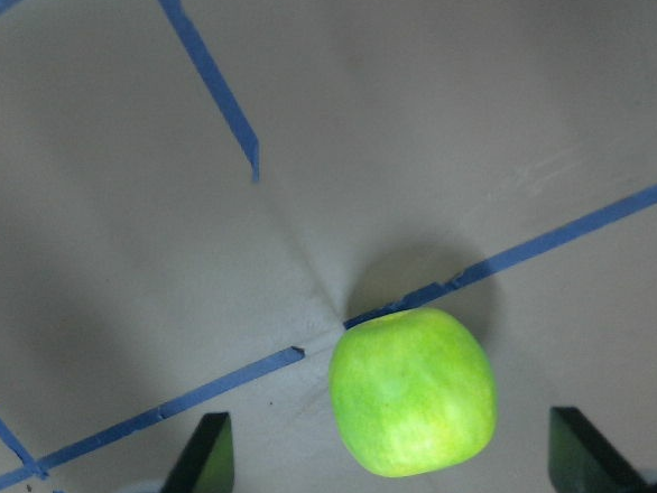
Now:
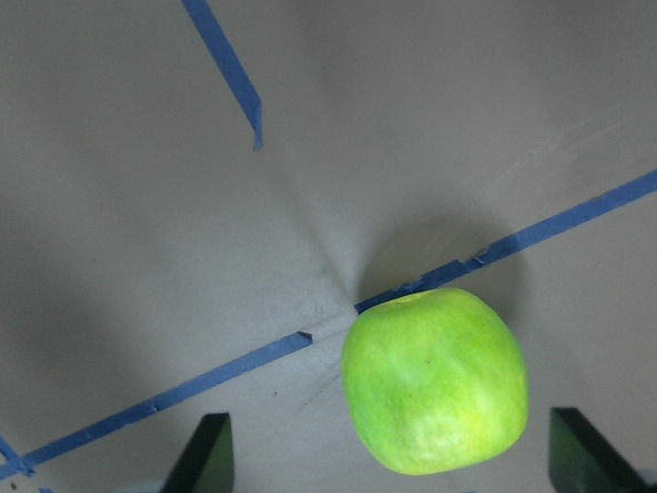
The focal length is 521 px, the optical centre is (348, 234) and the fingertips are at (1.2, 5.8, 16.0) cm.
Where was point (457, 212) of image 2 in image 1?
[435, 239]
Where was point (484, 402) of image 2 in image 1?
[453, 411]
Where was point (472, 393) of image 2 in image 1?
[442, 403]
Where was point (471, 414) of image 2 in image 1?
[440, 421]
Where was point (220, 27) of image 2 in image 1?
[222, 77]
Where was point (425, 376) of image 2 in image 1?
[400, 388]
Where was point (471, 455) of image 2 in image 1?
[441, 459]
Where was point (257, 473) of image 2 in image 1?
[254, 478]
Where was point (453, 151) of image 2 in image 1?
[431, 185]
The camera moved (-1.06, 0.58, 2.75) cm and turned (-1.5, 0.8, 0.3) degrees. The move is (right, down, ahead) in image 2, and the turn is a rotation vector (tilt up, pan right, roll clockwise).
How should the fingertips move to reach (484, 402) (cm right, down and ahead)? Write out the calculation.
Same point in image 1: (453, 411)
Lens distortion: small
With the camera's turn undone = (453, 411) rotated by (1.5, -0.8, -0.3) degrees = (445, 395)
Parallax in x = 445 - 484 = -39 px
Pixels from centre = 445 - 348 = 97 px
Depth = (focal length * move right - pixels from centre * move ahead) / parallax = (521 * (-1.06) - 97 * 2.75) / (-39) = (-552.26 - 266.75) / (-39) = -819.01 / (-39) = 21.0 cm
Right of the camera = (x - centre x) * depth / focal length = (484 - 348) * 21.0 / 521 = 5.5 cm
Down from the camera = (y - centre y) * depth / focal length = (402 - 234) * 21.0 / 521 = 6.8 cm
From the fingertips = (right, down, depth) - fingertips = (5.5, 6.8, 21.0) - (1.2, 5.8, 16.0) = (4.3, 1.0, 5.0) cm
Would closing now pinch that exact spot? no
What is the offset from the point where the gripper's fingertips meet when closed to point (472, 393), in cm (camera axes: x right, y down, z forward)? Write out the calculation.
Same point in image 1: (442, 403)
Lens distortion: small
With the camera's turn undone = (442, 403) rotated by (1.5, -0.8, -0.3) degrees = (435, 387)
Parallax in x = 435 - 472 = -37 px
Pixels from centre = 435 - 348 = 87 px
Depth = (focal length * move right - pixels from centre * move ahead) / parallax = (521 * (-1.06) - 87 * 2.75) / (-37) = (-552.26 - 239.25) / (-37) = -791.51 / (-37) = 21.4 cm
Right of the camera = (x - centre x) * depth / focal length = (472 - 348) * 21.4 / 521 = 5.1 cm
Down from the camera = (y - centre y) * depth / focal length = (393 - 234) * 21.4 / 521 = 6.5 cm
From the fingertips = (right, down, depth) - fingertips = (5.1, 6.5, 21.4) - (1.2, 5.8, 16.0) = (3.9, 0.7, 5.4) cm
Would closing now pinch that exact spot? no
